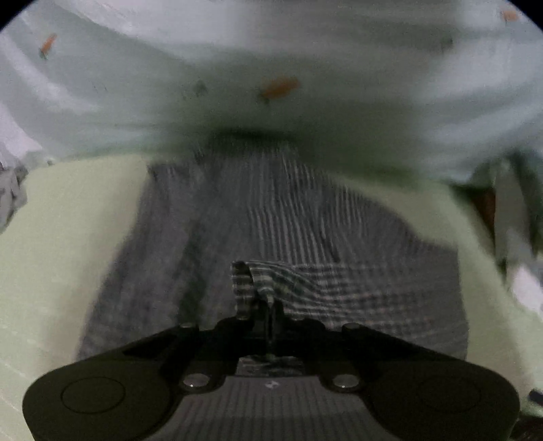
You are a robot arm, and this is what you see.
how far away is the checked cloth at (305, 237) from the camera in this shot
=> The camera is separated from the checked cloth at (305, 237) by 0.283 m.
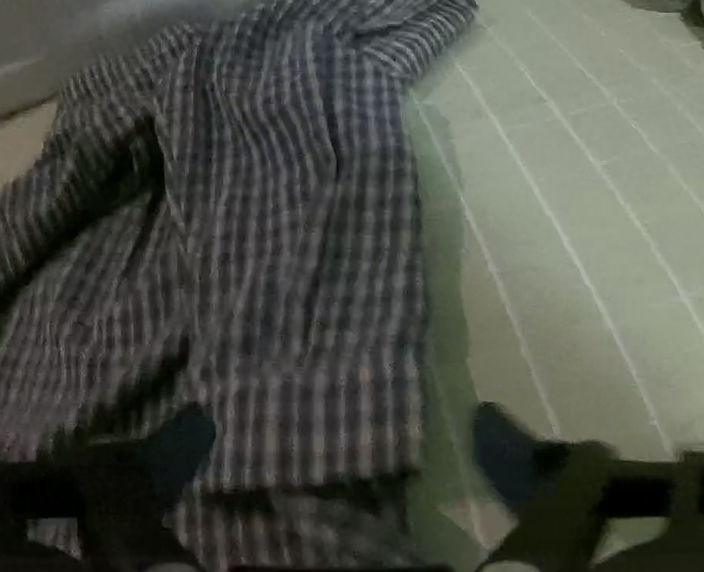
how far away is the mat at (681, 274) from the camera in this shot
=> The camera is separated from the mat at (681, 274) by 0.239 m.
